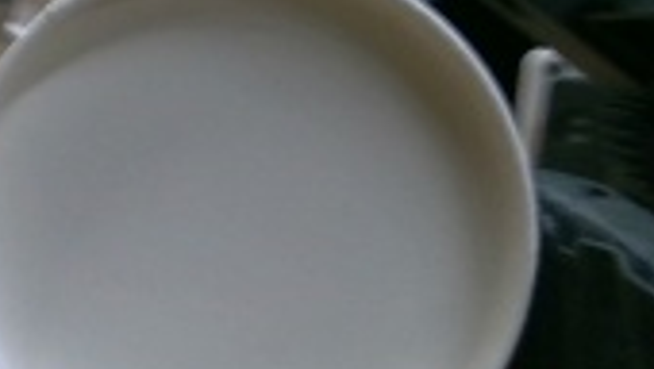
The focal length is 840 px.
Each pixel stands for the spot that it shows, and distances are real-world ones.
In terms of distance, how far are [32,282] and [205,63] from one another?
3.1cm

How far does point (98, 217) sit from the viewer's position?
0.088 meters

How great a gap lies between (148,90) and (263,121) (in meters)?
0.013

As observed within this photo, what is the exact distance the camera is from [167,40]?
91 mm

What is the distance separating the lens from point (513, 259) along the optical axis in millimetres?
95

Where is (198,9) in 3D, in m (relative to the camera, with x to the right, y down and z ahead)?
(-0.014, -0.019, 0.092)

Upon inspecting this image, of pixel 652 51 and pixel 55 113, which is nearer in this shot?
pixel 55 113

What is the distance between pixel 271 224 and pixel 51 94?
28 millimetres

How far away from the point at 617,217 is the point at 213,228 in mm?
43

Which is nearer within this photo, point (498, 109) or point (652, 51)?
point (498, 109)

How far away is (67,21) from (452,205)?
0.153 ft

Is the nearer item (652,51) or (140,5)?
(140,5)

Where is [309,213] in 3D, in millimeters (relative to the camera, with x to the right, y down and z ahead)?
(-2, 3, 94)

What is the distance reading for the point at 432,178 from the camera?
0.318 ft

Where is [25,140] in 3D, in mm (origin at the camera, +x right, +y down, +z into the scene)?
(-33, -5, 87)

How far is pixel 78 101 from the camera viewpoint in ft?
0.291

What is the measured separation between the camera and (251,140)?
0.306 ft

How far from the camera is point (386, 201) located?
0.314 ft

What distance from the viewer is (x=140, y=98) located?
91 mm

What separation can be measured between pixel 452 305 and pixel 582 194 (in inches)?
0.86

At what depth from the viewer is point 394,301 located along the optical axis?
95 millimetres
